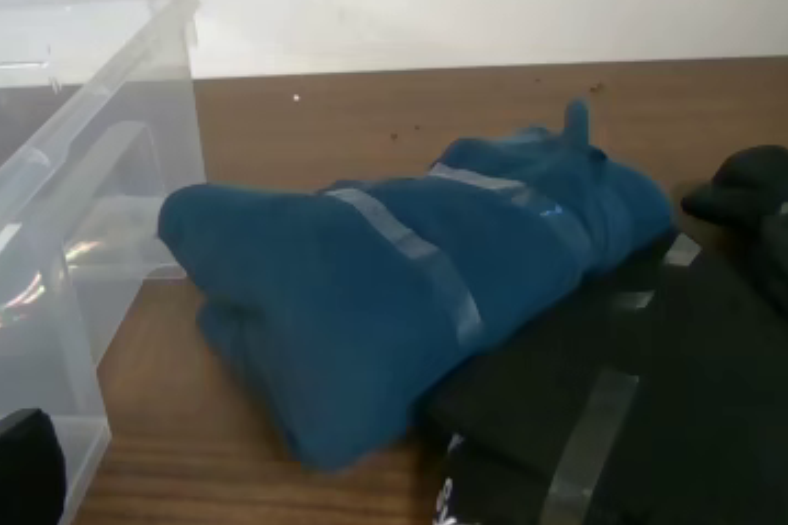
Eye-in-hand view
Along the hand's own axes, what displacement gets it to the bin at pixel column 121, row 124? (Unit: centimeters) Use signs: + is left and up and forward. (+13, -4, +23)
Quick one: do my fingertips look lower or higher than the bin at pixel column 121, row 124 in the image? Lower
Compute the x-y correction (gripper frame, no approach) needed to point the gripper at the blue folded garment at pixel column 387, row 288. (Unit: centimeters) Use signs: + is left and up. (+1, -7)
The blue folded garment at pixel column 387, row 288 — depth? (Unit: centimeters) 26
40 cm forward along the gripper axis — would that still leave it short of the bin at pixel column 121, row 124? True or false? False
